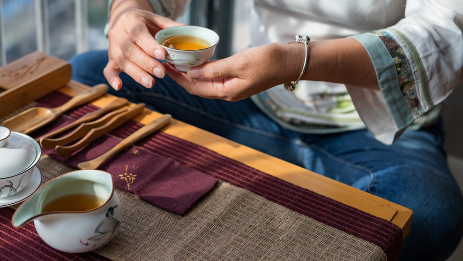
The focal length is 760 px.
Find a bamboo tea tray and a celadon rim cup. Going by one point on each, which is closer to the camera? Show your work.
Bamboo tea tray: pixel (8, 89), depth ~ 99.2 cm
Celadon rim cup: pixel (73, 221), depth ~ 72.7 cm
Depths: 72.7 < 99.2
Closer to the camera: celadon rim cup
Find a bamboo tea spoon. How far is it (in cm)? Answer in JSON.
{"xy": [51, 114], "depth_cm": 95.2}
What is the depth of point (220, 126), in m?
1.21
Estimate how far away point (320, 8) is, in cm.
113.1
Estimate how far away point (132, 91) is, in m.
1.18
